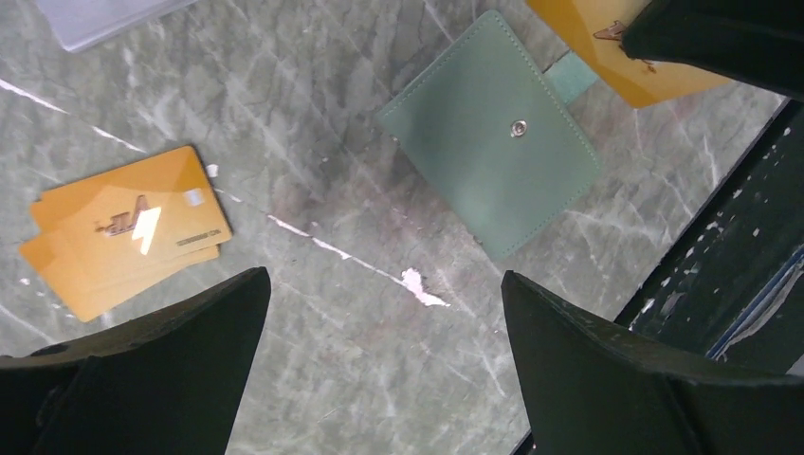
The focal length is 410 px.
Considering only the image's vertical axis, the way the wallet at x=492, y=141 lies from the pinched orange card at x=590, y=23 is down.
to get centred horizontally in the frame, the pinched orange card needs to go left.
